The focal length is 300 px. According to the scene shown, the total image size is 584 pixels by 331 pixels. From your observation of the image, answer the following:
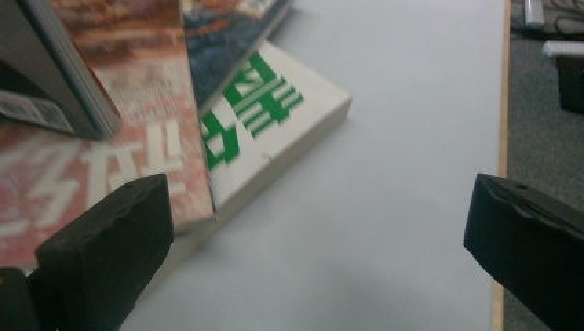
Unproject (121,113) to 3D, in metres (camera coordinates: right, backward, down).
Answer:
(-0.082, -0.144, -0.025)

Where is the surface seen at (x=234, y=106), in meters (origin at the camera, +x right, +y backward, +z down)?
(-0.031, -0.166, -0.032)

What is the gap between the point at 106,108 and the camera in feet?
0.43

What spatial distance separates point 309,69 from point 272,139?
0.06 m

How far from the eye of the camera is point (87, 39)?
17.4cm

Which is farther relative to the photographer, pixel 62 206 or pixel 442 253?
pixel 442 253

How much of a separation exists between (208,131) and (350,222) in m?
0.09

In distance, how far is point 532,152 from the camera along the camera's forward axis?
97.1 centimetres

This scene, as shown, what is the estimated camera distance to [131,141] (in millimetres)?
135

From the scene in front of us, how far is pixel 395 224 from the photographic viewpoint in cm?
15.1

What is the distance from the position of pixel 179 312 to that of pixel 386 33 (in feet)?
0.75

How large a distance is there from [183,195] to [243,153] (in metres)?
0.04

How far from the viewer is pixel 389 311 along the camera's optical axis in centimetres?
13.0

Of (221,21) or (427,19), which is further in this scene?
(427,19)

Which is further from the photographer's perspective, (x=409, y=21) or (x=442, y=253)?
(x=409, y=21)

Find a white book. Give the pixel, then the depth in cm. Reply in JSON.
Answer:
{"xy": [276, 117], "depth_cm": 16.1}

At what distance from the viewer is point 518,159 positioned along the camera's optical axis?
0.95 metres

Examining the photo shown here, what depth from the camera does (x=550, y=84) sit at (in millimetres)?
1140
